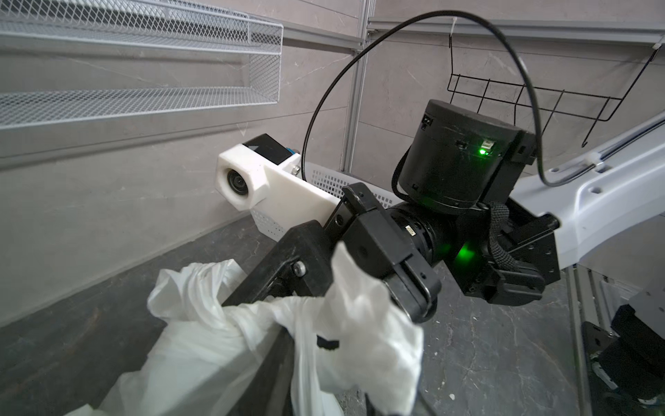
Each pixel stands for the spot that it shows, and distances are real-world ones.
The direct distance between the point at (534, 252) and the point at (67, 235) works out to 64 cm.
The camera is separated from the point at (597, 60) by 49 cm.
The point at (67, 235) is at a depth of 40 cm.
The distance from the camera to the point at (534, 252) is 17 cm.
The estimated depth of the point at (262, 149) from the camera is 16 cm.
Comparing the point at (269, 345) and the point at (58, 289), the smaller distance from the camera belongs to the point at (269, 345).
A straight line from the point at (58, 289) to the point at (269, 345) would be 56 cm long.
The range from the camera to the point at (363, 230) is 11 cm.
